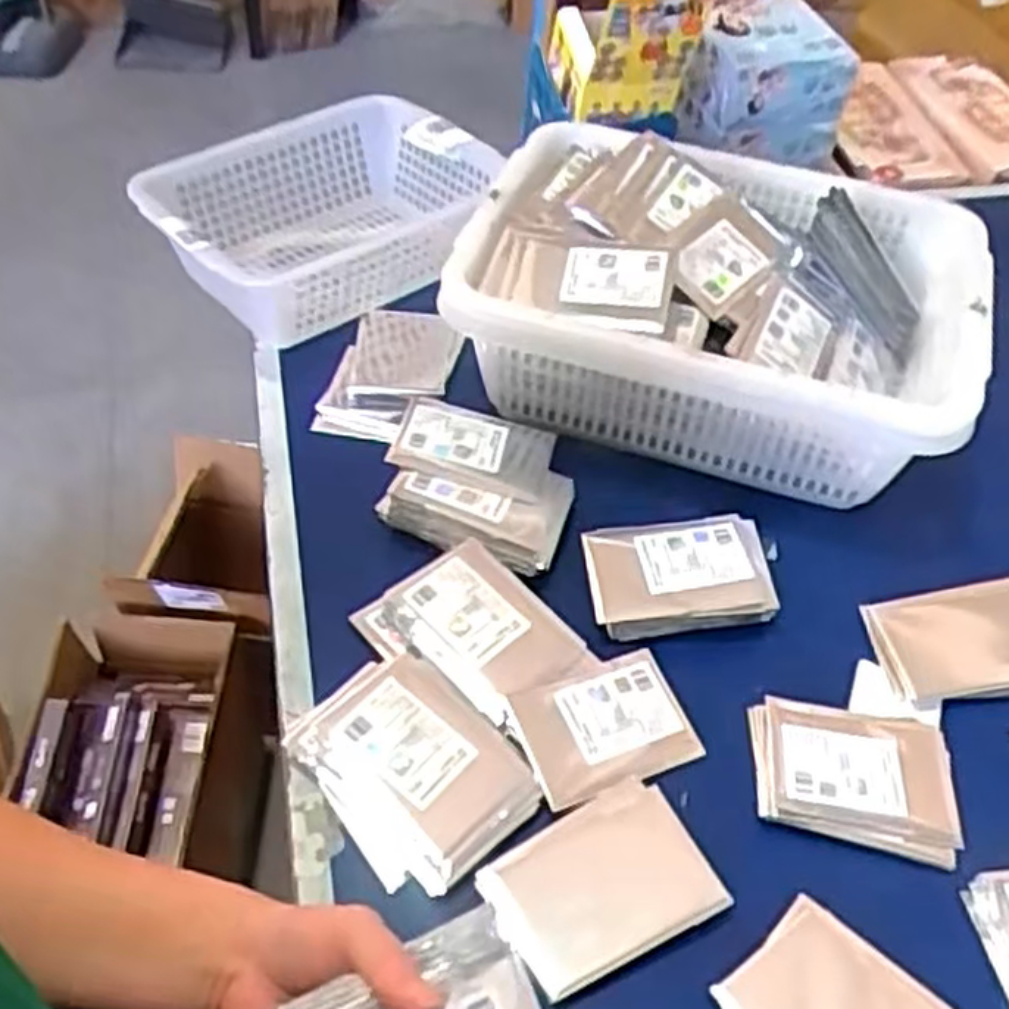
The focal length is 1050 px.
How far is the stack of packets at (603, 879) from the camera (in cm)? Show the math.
Endpoints: (508, 944), (689, 833)
Physical span ≈ 10.6 cm
Span in pixels = √((689 − 508)² + (944 − 833)²) = 212 px
Depth = focal length × physical span / span in pixels = 1050 × 10.6 / 212 = 52.5 cm
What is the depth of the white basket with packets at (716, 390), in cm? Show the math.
Endpoints: (449, 254), (993, 373)
Physical span ≈ 40.5 cm
Span in pixels = √((993 − 449)² + (373 − 254)²) = 557 px
Depth = focal length × physical span / span in pixels = 1050 × 40.5 / 557 = 76.3 cm
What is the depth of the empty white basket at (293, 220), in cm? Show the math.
Endpoints: (187, 274), (506, 158)
Physical span ≈ 27.6 cm
Span in pixels = √((506 − 187)² + (274 − 158)²) = 339 px
Depth = focal length × physical span / span in pixels = 1050 × 27.6 / 339 = 85.5 cm
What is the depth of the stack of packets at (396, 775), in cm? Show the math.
Endpoints: (344, 683), (482, 859)
Physical span ≈ 11.9 cm
Span in pixels = √((482 − 344)² + (859 − 683)²) = 224 px
Depth = focal length × physical span / span in pixels = 1050 × 11.9 / 224 = 55.8 cm
